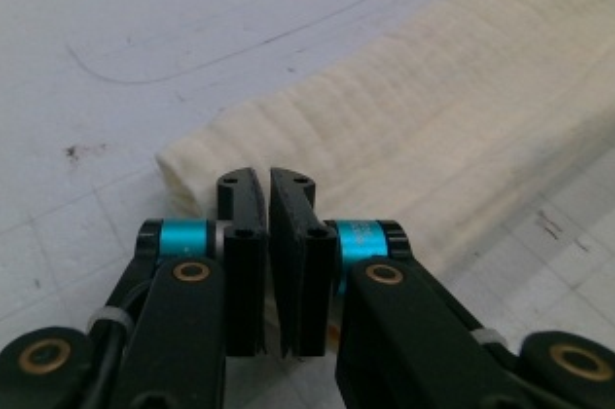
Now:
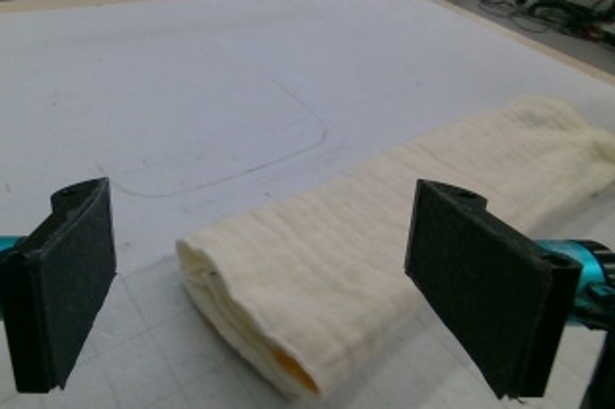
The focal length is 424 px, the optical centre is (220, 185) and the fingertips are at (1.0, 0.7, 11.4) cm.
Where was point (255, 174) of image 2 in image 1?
[275, 45]
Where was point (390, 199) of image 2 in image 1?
[452, 76]
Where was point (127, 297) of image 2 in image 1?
[100, 213]
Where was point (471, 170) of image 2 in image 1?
[568, 14]
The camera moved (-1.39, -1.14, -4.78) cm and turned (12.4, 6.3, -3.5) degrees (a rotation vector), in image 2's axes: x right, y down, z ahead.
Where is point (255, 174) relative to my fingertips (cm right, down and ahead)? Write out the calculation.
In image 1: (275, 45)
Lens distortion: small
Corrected for the turn = (275, 45) rotated by (-12.4, -6.3, 3.5) degrees = (232, 144)
Disparity in y = 144 - 174 = -30 px
Pixels from centre = 144 - 185 = -41 px
Depth = (focal length * move down - pixels from centre * move ahead) / disparity = (424 * (-1.14) - (-41) * (-4.78)) / (-30) = (-483.36 - 195.98) / (-30) = -679.34 / (-30) = 22.6 cm
Right of the camera = (x - centre x) * depth / focal length = (255 - 220) * 22.6 / 424 = 1.9 cm
Down from the camera = (y - centre y) * depth / focal length = (174 - 185) * 22.6 / 424 = -0.6 cm
From the fingertips = (right, down, depth) - fingertips = (1.9, -0.6, 22.6) - (1.0, 0.7, 11.4) = (0.9, -1.3, 11.2) cm
Between the fingers? no
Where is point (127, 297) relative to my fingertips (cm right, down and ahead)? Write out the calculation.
In image 1: (100, 213)
Lens distortion: small
Corrected for the turn = (100, 213) rotated by (-12.4, -6.3, 3.5) degrees = (37, 301)
Disparity in x = 37 - 127 = -90 px
Pixels from centre = 37 - 220 = -183 px
Depth = (focal length * move right - pixels from centre * move ahead) / disparity = (424 * (-1.39) - (-183) * (-4.78)) / (-90) = (-589.36 - 874.74) / (-90) = -1464.1 / (-90) = 16.3 cm
Right of the camera = (x - centre x) * depth / focal length = (127 - 220) * 16.3 / 424 = -3.6 cm
Down from the camera = (y - centre y) * depth / focal length = (297 - 185) * 16.3 / 424 = 4.3 cm
From the fingertips = (right, down, depth) - fingertips = (-3.6, 4.3, 16.3) - (1.0, 0.7, 11.4) = (-4.6, 3.6, 4.9) cm
Between the fingers? no
